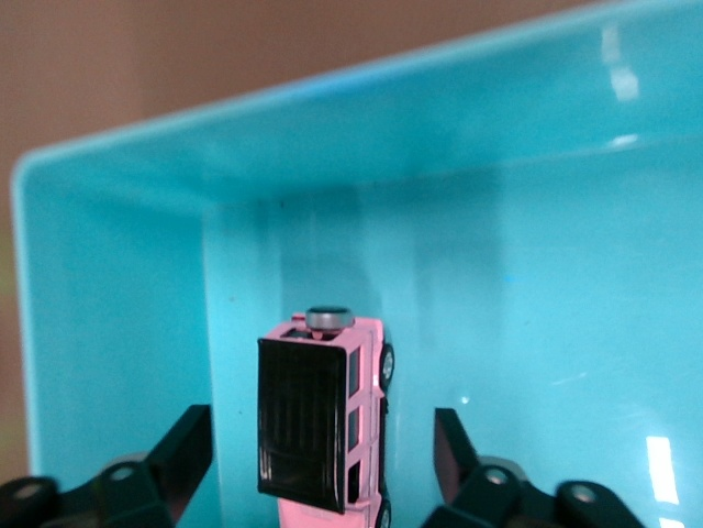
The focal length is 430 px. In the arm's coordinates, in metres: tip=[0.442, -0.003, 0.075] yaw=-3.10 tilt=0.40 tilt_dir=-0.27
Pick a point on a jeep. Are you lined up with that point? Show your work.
Jeep: pixel (325, 430)
Spot straight below the gripper: (333, 414)
Offset right in the image ~ -0.004 m
Offset up in the image ~ -0.007 m
Image right, in the arm's axes = (cos(yaw), sin(yaw)) = (cos(-3.10), sin(-3.10)) = (-0.999, -0.042)
Image up, in the arm's axes = (-sin(yaw), cos(yaw)) = (0.042, -0.999)
Move = offset right * image right + offset up * image up = -0.004 * (-0.999, -0.042) + (-0.007) * (0.042, -0.999) = (0.004, 0.007) m
Goal = tip + move = (0.442, -0.003) + (0.004, 0.007) = (0.446, 0.004) m
Length of the move = sqrt(0.004**2 + 0.007**2) = 0.008 m
Lined up (within 0.02 m)? 0.008 < 0.02, so yes
